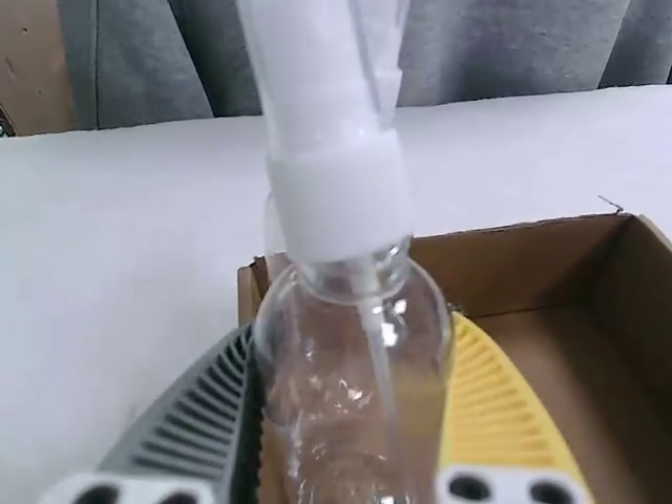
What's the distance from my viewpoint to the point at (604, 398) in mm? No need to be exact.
193 mm.

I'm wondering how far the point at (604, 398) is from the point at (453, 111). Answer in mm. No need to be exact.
235 mm.

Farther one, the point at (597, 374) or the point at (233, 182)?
The point at (233, 182).

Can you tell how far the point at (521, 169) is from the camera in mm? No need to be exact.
310 mm.

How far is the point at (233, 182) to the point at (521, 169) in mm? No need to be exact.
190 mm.

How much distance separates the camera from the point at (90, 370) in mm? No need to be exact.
219 mm.

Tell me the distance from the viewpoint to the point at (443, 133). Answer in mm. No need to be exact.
339 mm.

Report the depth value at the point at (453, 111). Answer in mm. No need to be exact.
361 mm.

